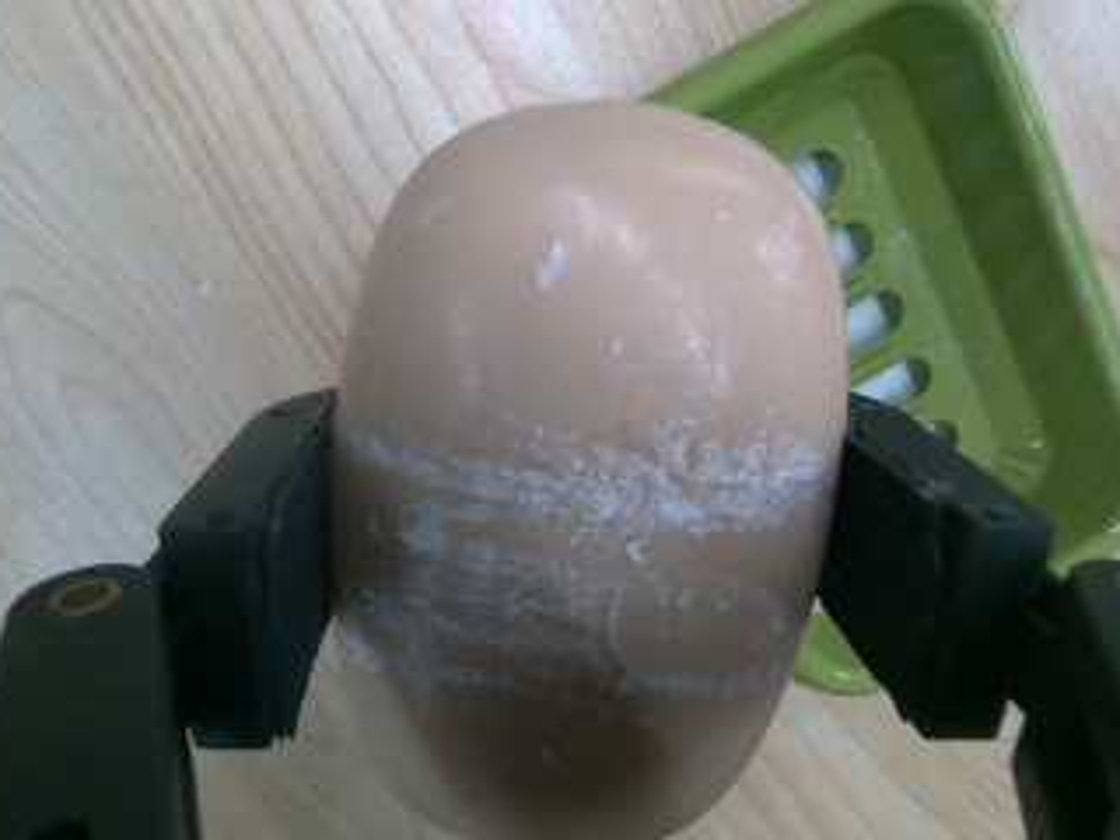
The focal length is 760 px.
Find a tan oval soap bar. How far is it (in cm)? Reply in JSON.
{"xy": [593, 393], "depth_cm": 7.3}
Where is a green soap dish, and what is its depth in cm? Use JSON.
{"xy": [876, 89], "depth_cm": 15.8}
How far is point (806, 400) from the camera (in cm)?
7.8
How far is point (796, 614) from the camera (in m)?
0.09
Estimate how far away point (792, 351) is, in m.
0.08
